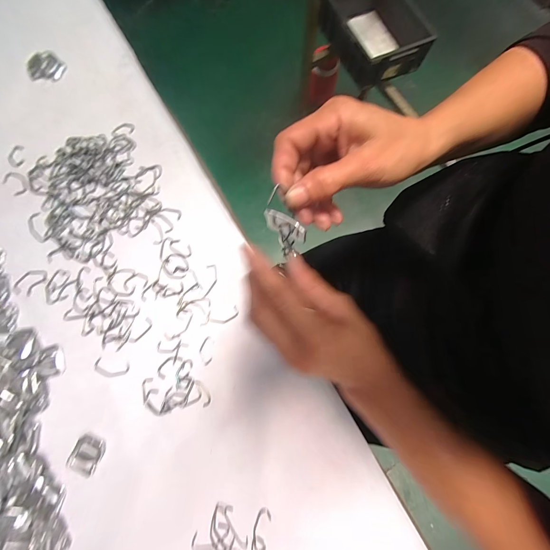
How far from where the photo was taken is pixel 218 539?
0.894ft

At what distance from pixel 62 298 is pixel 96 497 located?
219 mm

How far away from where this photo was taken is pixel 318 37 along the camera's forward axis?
1.073m

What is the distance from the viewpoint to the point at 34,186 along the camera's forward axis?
0.365 m

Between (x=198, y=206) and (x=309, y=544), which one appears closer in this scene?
(x=309, y=544)

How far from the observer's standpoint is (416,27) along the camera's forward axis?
1.039m

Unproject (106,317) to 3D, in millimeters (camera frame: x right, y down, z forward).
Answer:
(-202, 50, 325)

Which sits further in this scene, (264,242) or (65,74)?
(264,242)

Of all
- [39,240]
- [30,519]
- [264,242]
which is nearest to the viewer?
[30,519]

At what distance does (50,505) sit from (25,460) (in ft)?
0.167

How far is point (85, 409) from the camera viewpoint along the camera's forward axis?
0.984 feet

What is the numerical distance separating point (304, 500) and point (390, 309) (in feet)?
0.723

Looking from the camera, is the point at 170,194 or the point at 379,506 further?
the point at 170,194

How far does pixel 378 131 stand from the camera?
17.4 cm

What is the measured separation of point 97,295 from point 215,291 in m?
0.144

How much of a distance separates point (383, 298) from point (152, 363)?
27.9cm

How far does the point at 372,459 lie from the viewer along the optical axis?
287 millimetres

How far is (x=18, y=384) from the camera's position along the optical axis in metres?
0.294

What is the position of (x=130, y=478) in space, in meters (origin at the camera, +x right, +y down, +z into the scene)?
(-0.151, 0.212, 0.284)

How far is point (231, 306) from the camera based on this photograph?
32.9cm

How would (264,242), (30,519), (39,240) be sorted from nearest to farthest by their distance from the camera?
(30,519) → (39,240) → (264,242)

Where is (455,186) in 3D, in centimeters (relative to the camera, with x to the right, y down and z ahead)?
(17.5, -8.5, 26.3)

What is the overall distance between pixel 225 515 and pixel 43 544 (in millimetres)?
175
